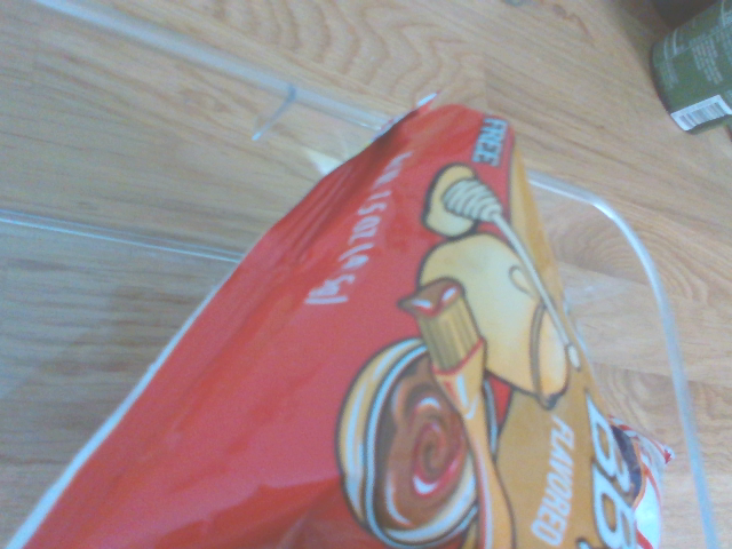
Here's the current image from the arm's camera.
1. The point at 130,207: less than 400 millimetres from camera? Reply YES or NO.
YES
